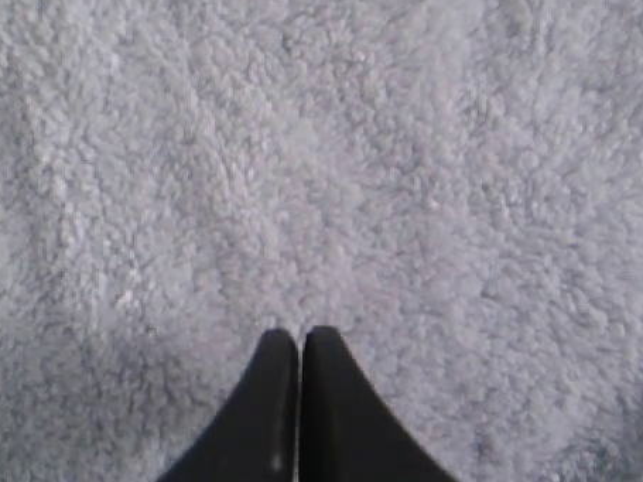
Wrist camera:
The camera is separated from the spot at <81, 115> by 5 in.
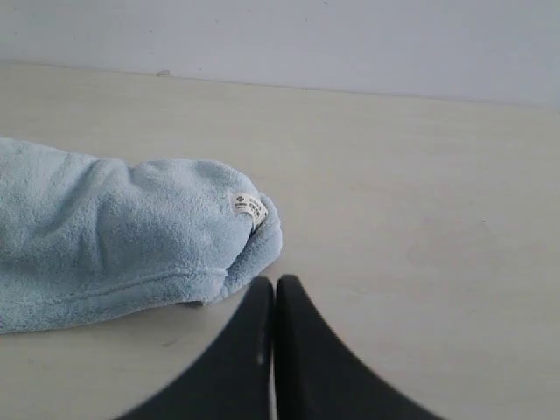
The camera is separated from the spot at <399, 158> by 20 in.
